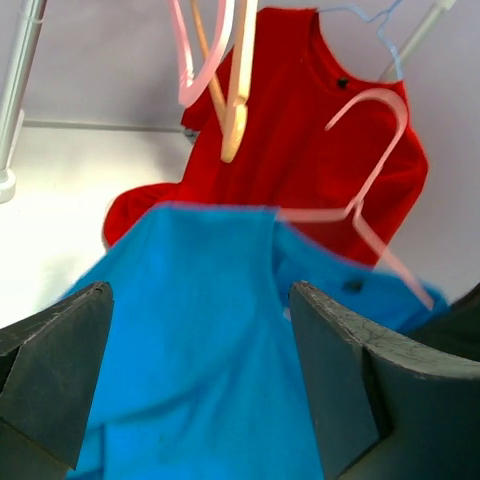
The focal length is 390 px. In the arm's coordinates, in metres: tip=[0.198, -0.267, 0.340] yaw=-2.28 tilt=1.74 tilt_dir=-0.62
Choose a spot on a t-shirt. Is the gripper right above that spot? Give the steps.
T-shirt: pixel (192, 350)
Going straight down, the gripper lands: below the picture
Offset right in the picture ~ 0.093 m
Offset up in the picture ~ 0.131 m
Picture right, in the arm's axes = (cos(yaw), sin(yaw)) = (cos(-2.28), sin(-2.28)) = (-0.651, -0.759)
Picture up, in the arm's axes = (-sin(yaw), cos(yaw)) = (0.759, -0.651)
Move = offset right * picture right + offset up * picture up = 0.093 * (-0.651, -0.759) + 0.131 * (0.759, -0.651) = (0.039, -0.156) m
New position = tip + move = (0.198, -0.267) + (0.039, -0.156) = (0.237, -0.423) m
Distance to move = sqrt(0.039**2 + (-0.156)**2) = 0.161 m
Lined up (within 0.02 m)? 0.161 >= 0.02, so no
